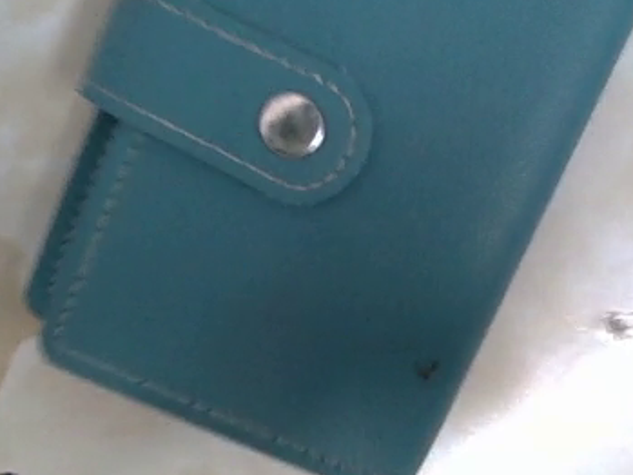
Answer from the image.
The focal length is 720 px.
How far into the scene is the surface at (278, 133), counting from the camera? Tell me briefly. The depth is 11.0 centimetres.
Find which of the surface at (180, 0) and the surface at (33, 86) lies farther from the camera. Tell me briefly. The surface at (33, 86) is farther.
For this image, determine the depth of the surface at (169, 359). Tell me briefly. Roughly 12.0 centimetres from the viewpoint.
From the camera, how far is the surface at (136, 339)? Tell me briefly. 12.0 centimetres, roughly.
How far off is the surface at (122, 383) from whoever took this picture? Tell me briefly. About 12.1 centimetres from the camera.
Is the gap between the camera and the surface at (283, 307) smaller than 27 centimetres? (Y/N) Y
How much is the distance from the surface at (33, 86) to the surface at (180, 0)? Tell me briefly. My estimate is 3.8 centimetres.
